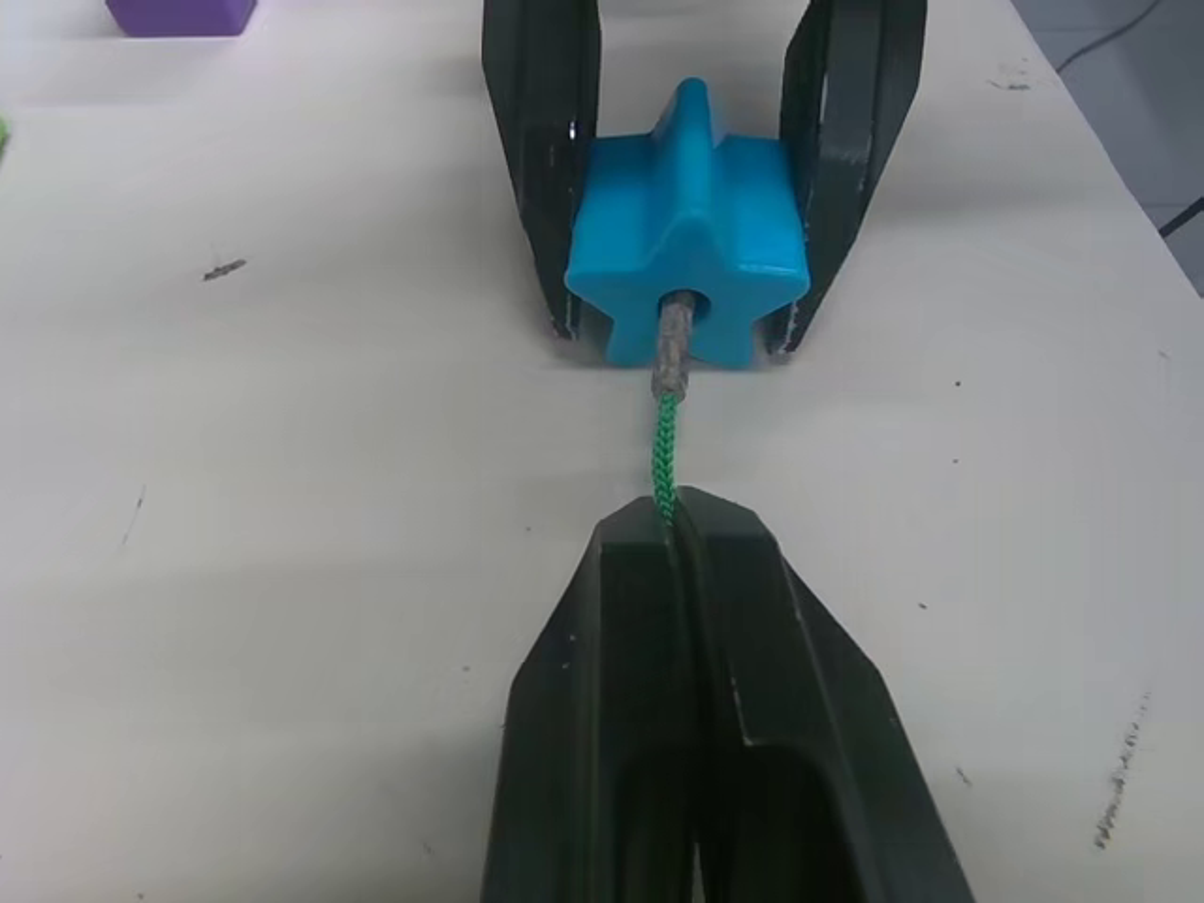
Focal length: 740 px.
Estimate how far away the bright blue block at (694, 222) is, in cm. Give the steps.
Physical size ≈ 3.1 cm
Edges: (577, 220), (803, 224)
Size in pixels = sqrt((803 - 577)^2 + (224 - 220)^2) = 226 px
Depth = focal length * physical size / size in pixels = 740 * 3.1 / 226 = 10.2 cm
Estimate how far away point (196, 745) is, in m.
0.089
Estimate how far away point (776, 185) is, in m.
0.106
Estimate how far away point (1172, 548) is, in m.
0.098
